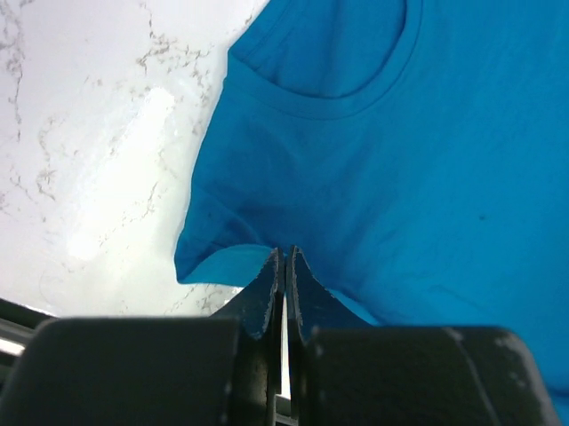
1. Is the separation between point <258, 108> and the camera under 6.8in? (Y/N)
N
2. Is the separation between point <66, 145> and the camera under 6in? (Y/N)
N
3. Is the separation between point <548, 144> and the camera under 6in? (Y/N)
N
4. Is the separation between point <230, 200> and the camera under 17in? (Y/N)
Y
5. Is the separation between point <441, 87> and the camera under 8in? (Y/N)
N
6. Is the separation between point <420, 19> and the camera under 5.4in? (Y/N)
N
